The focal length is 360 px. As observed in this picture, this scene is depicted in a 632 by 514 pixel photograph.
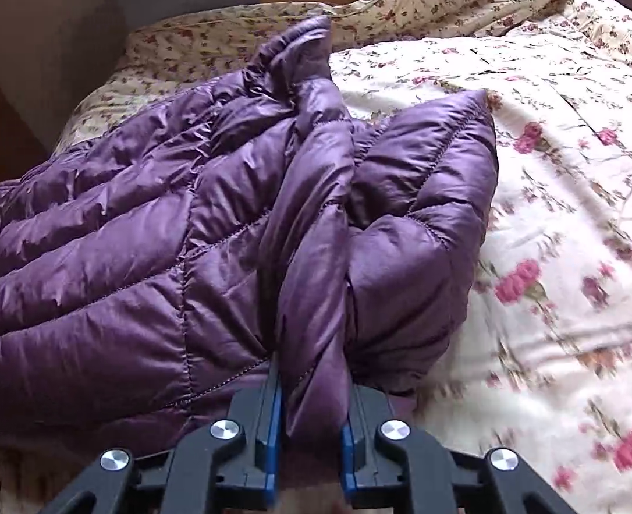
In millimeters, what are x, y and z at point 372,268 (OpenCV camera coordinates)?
(17, 4, 109)

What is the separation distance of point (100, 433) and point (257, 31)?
835mm

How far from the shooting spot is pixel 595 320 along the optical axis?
0.483ft

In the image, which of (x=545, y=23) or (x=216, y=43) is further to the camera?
(x=216, y=43)

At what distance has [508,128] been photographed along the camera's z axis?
237mm

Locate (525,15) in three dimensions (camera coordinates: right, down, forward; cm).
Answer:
(47.4, -55.0, 56.6)

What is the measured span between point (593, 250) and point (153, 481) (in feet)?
0.78

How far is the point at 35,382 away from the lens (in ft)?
0.39

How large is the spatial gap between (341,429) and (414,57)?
52.0 centimetres

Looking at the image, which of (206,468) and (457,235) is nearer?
(206,468)

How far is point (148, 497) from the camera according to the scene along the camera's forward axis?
59 mm

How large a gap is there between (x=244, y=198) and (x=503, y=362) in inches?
5.66

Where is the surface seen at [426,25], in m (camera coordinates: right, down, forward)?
(0.264, -0.547, 0.688)

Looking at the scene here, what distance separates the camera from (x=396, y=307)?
0.366 feet

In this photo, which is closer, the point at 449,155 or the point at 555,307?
the point at 449,155

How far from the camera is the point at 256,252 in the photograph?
13.6 cm

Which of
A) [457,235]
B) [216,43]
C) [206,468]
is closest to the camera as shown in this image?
[206,468]

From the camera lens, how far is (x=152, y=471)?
6.5 cm

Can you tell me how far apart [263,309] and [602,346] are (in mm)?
171

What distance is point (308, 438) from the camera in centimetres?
8.4

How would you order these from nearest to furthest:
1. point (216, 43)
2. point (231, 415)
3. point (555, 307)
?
point (231, 415) < point (555, 307) < point (216, 43)

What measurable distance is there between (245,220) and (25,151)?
70.24 inches

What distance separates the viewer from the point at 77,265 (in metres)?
0.14
